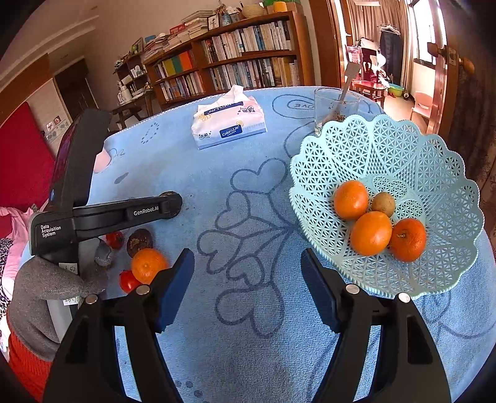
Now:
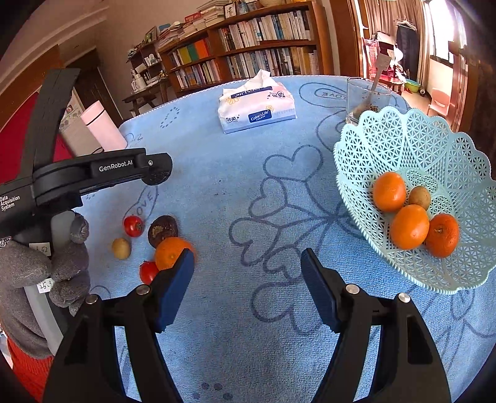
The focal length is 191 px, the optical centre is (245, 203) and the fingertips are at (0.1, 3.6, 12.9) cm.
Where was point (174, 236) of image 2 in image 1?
[148, 247]
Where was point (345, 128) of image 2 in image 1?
[305, 140]
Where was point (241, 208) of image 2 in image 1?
[209, 221]
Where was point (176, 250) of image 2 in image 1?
[149, 260]
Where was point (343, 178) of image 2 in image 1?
[299, 190]
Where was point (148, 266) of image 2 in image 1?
[127, 274]
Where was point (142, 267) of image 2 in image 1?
[122, 276]
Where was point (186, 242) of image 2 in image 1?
[159, 253]
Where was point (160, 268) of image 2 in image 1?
[136, 276]
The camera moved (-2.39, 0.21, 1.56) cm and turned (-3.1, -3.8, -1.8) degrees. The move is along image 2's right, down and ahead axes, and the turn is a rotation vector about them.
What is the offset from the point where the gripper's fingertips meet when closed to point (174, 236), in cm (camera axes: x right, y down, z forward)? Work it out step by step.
Match in image 1: (148, 247)
Lens distortion: too large to triangulate
Depth ≈ 18.5 cm
Right of the camera ≈ -7.3 cm
Down from the camera ≈ 3.4 cm
Offset = (right, down, depth) − fingertips = (-7.3, 3.4, 18.5) − (0.1, 3.6, 12.9) = (-7.4, -0.2, 5.6) cm
Between the fingers? no
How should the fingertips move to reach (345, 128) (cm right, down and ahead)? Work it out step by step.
Match in image 1: (305, 140)
Lens distortion: too large to triangulate
Depth ≈ 16.6 cm
Right of the camera ≈ 10.2 cm
Down from the camera ≈ -7.7 cm
Offset = (right, down, depth) − fingertips = (10.2, -7.7, 16.6) − (0.1, 3.6, 12.9) = (10.1, -11.3, 3.7) cm
Between the fingers? no
